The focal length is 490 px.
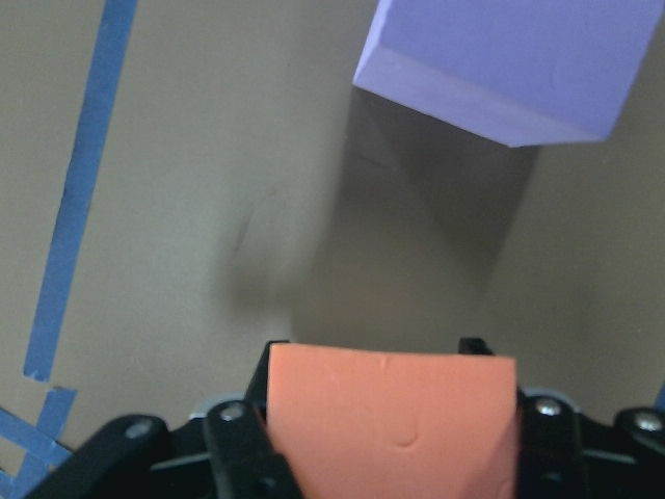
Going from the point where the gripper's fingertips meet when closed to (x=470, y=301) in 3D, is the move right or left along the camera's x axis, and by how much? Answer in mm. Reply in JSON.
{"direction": "right", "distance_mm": 38}

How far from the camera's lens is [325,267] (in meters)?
0.183

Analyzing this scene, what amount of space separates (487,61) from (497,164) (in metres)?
0.071

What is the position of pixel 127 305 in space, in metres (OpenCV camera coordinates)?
(-0.080, 0.022, 0.182)

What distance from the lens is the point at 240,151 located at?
176 mm

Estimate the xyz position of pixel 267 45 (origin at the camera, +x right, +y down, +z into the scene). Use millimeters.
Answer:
(-26, -71, 171)

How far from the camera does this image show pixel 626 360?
0.636 feet

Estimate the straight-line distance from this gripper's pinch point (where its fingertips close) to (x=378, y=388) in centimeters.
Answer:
3.9

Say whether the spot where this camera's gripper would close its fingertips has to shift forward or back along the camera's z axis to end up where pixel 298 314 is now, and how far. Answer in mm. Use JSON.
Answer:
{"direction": "forward", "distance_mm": 26}

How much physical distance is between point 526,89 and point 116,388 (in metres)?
0.175

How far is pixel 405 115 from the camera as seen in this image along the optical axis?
0.176 meters

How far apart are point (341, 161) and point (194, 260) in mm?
65

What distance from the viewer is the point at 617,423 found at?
0.337 ft

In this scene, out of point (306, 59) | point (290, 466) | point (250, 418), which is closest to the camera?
point (290, 466)

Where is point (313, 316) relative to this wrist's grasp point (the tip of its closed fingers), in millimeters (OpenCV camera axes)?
(-22, -12, 26)

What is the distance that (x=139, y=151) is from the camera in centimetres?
17.4

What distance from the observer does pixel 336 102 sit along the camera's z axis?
0.175 metres

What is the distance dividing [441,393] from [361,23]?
0.127m

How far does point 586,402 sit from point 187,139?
7.32 inches

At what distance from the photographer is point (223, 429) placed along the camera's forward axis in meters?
0.102

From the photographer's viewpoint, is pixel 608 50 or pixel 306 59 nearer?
pixel 608 50

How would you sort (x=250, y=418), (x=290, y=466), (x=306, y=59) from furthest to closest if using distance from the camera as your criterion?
(x=306, y=59) > (x=250, y=418) > (x=290, y=466)

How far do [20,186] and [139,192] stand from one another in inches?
1.67

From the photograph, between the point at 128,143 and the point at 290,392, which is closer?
the point at 290,392

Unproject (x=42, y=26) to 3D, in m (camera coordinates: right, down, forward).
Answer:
(-0.103, -0.076, 0.167)

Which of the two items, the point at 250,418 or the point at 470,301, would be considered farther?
the point at 470,301

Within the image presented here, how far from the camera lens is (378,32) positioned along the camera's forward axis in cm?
11.6
